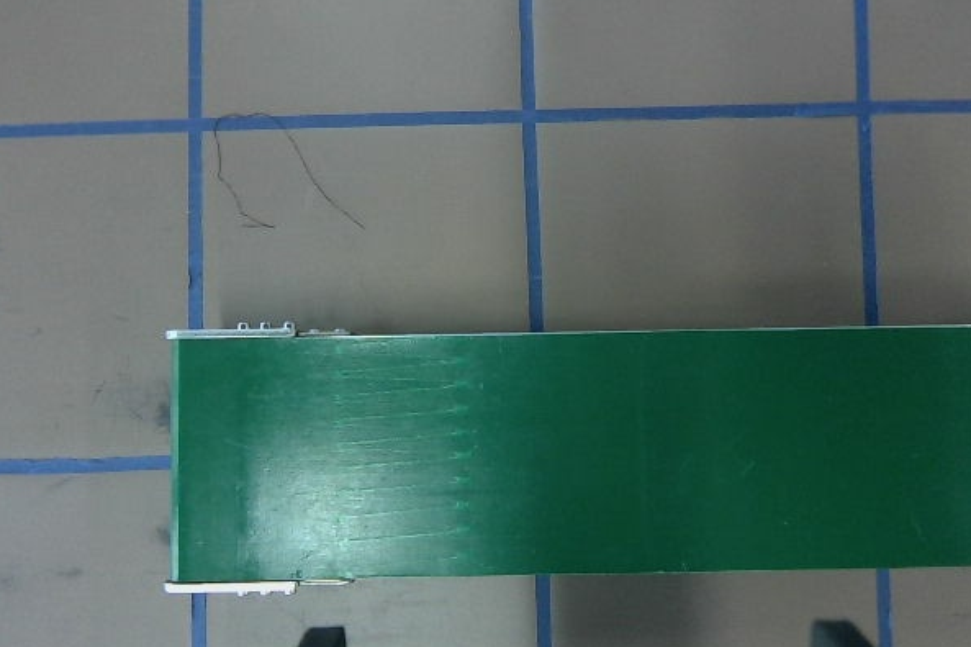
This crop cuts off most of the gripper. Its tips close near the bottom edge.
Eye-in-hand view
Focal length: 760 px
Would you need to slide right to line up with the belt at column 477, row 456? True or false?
False
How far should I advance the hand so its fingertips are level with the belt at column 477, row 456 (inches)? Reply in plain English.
Measured along the approach axis, the fingertips are short of the belt at column 477, row 456 by 12.1 in.
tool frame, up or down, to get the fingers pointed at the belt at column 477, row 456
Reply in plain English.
In the tool frame, pointing straight at the belt at column 477, row 456 requires the gripper to move down.
